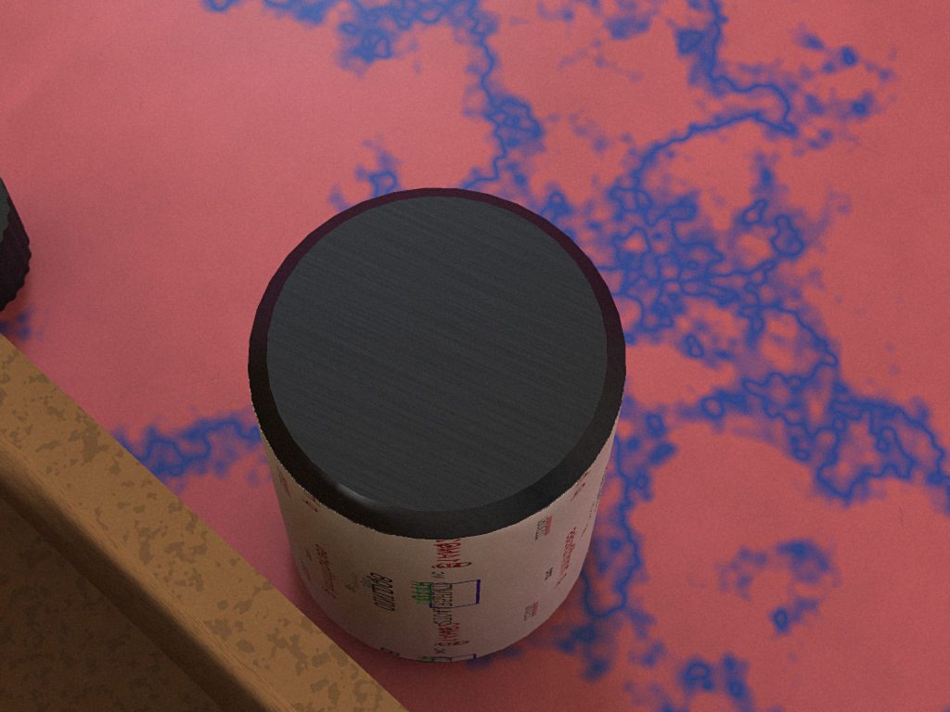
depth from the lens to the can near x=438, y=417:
373 mm.
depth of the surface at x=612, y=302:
386 mm.
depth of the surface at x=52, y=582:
470 mm.
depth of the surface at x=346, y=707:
342 mm.
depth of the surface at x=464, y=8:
535 mm.
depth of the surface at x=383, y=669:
466 mm.
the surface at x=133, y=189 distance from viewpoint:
513 mm.
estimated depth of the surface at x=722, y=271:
506 mm.
